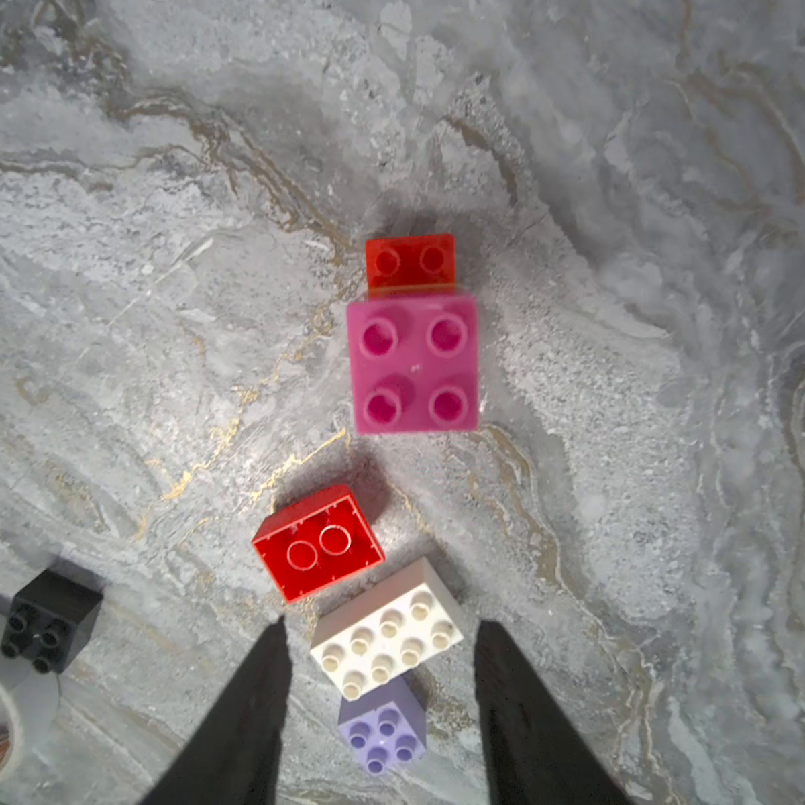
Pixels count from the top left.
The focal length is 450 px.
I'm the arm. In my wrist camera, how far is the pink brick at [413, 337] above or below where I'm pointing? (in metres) up 0.051
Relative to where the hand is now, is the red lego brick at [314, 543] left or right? left
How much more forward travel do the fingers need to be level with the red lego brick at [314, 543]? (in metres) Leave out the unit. 0.081
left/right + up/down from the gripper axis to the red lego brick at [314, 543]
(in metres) left 0.032, down 0.050
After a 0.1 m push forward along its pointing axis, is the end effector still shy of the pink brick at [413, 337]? No
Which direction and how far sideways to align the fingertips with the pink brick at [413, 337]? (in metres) right 0.005
